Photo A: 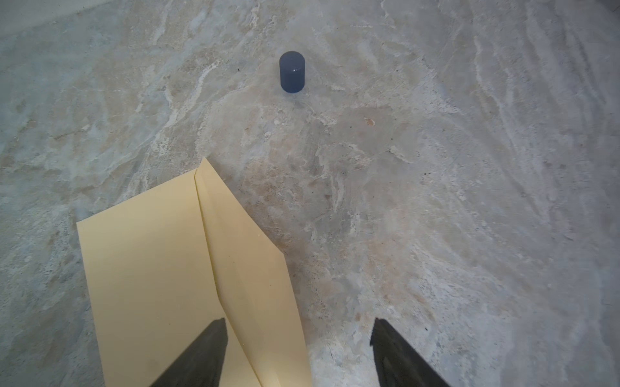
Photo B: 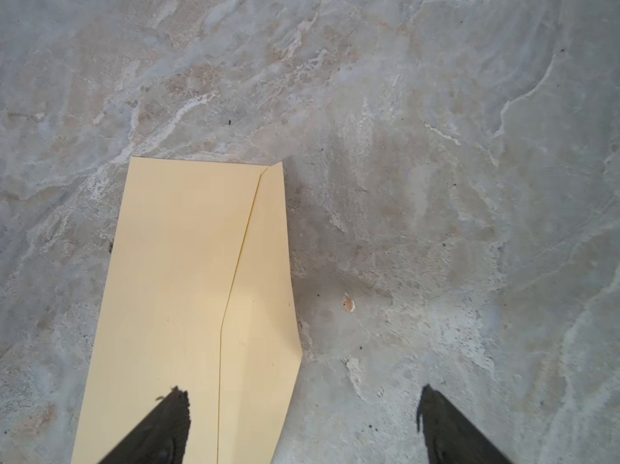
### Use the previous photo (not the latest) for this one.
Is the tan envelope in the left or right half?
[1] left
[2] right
[1]

